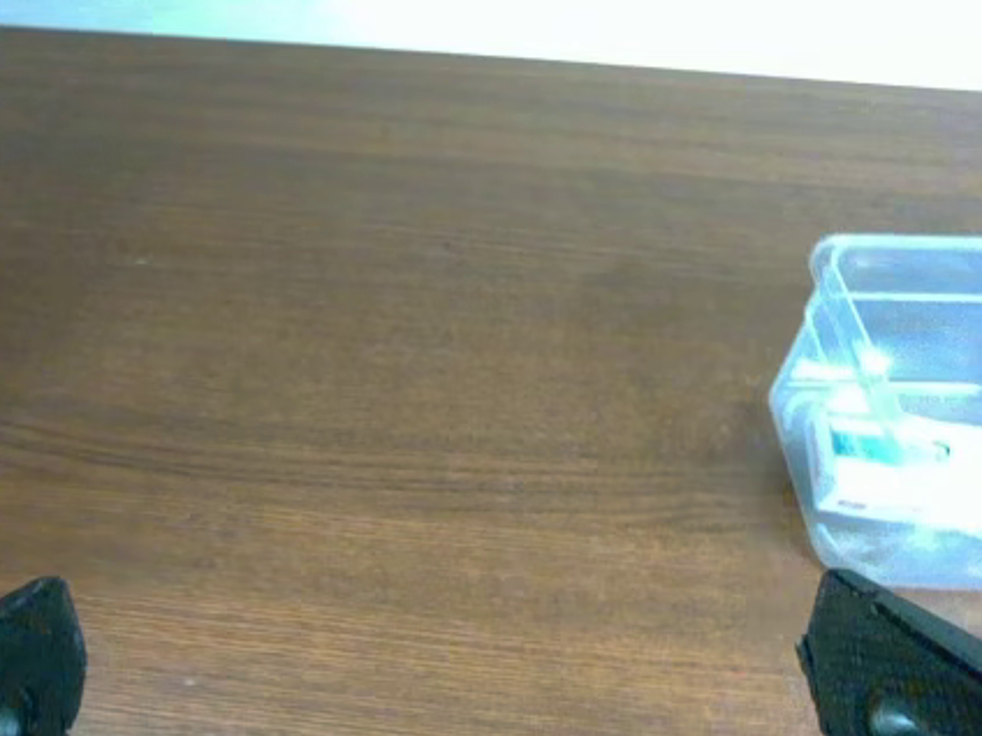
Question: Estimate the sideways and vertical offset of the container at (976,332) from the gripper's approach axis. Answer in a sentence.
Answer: The gripper should go 26.6 cm to the right and 8.7 cm down.

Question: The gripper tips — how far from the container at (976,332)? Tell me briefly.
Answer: Around 39.1 cm, I'd say.

